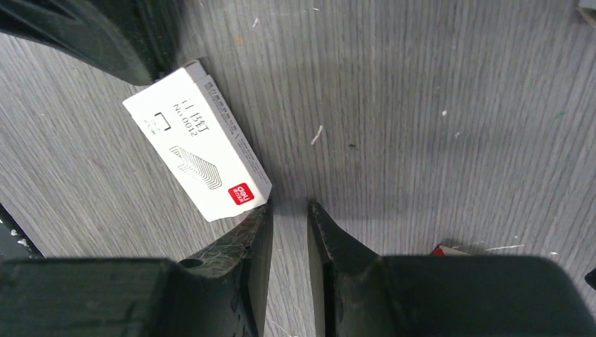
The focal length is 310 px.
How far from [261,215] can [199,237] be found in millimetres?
65

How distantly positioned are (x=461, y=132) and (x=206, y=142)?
0.332ft

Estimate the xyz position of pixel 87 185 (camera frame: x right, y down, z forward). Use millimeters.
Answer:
(-105, 7, 153)

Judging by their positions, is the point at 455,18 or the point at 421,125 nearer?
the point at 455,18

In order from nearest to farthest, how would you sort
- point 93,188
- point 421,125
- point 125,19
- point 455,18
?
point 125,19
point 455,18
point 421,125
point 93,188

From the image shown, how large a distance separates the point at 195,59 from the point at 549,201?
0.540ft

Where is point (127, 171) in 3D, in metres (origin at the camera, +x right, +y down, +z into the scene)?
(-0.081, 0.000, 0.146)

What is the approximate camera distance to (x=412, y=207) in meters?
0.144

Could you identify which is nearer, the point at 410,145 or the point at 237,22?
the point at 237,22

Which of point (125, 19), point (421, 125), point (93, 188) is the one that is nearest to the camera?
point (125, 19)

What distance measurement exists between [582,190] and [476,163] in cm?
5.0

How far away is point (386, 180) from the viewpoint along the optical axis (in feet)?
0.451

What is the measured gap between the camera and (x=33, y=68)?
122 mm

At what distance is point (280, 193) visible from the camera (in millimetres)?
146

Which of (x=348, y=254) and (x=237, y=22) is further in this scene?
(x=237, y=22)

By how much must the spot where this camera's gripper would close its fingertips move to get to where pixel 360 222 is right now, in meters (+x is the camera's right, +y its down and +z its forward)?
(0.036, 0.007, 0.003)

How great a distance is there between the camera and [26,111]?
13.3 cm

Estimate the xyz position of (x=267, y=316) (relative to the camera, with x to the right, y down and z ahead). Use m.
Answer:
(-0.018, 0.097, 0.203)

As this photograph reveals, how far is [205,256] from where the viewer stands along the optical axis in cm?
8.0

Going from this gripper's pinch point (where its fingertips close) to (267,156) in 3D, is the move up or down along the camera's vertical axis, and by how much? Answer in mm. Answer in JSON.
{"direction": "up", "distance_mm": 25}

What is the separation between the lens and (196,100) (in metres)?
0.107

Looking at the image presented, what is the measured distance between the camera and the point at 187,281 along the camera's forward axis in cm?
4.1

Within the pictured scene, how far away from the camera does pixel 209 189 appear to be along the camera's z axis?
0.416ft

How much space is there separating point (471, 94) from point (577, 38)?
0.034 metres

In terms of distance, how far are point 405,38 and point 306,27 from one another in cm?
3.5

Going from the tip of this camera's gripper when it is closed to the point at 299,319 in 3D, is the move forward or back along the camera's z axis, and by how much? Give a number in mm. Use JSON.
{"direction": "forward", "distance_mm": 53}

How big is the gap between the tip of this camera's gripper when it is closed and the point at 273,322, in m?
0.103
